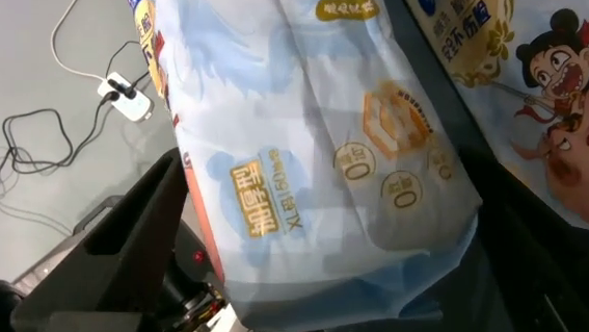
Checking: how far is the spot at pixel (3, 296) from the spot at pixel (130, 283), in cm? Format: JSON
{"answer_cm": 44.1}
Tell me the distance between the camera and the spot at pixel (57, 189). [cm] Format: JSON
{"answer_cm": 122.8}
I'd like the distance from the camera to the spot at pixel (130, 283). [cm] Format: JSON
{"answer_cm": 8.0}
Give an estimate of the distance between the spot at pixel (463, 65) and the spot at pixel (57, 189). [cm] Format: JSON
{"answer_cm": 142.6}
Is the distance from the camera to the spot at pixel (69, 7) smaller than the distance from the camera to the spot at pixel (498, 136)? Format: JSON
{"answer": false}
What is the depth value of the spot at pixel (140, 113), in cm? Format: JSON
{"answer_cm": 122.5}
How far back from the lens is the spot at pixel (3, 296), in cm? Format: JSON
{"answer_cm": 38.6}
